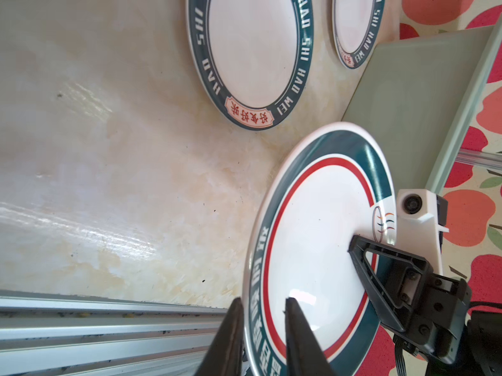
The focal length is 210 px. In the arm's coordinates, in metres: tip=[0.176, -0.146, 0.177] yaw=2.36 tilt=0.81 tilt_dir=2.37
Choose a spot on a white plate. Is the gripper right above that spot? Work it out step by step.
White plate: at (251, 40)
Spot straight below the gripper: (248, 294)
Error right in the picture: about 0.150 m
Error up in the picture: about 0.119 m
Picture right, in the arm's axes = (cos(yaw), sin(yaw)) = (cos(2.36), sin(2.36)) = (-0.710, 0.704)
Picture up, in the arm's axes = (-sin(yaw), cos(yaw)) = (-0.704, -0.710)
Move = error right * picture right + error up * picture up = 0.150 * (-0.710, 0.704) + 0.119 * (-0.704, -0.710) = (-0.190, 0.021) m
Goal = tip + move = (0.176, -0.146) + (-0.190, 0.021) = (-0.014, -0.125) m
Distance to move = sqrt((-0.190)^2 + 0.021^2) = 0.191 m
Lined up (within 0.02 m)? 0.191 >= 0.02, so no
